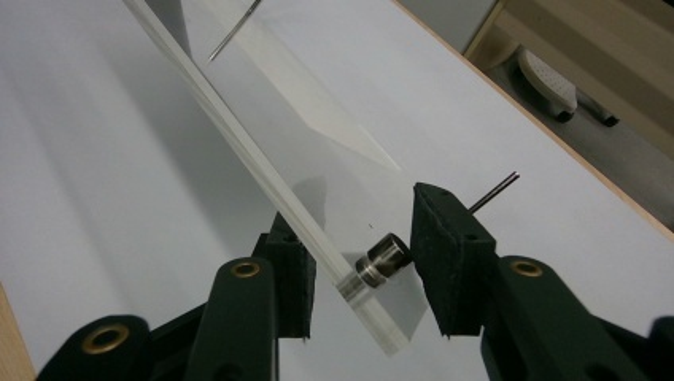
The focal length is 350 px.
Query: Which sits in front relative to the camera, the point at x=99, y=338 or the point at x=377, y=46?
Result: Of the point at x=99, y=338 and the point at x=377, y=46, the camera is closer to the point at x=99, y=338.
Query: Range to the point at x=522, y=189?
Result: Along the camera's viewing axis, the point at x=522, y=189 is 13.5 inches out.
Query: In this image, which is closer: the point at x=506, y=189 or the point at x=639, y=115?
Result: Depth-wise, of the point at x=506, y=189 and the point at x=639, y=115, the nearer is the point at x=506, y=189.
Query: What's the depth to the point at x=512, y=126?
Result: The range from the camera to the point at x=512, y=126 is 15.9 inches.
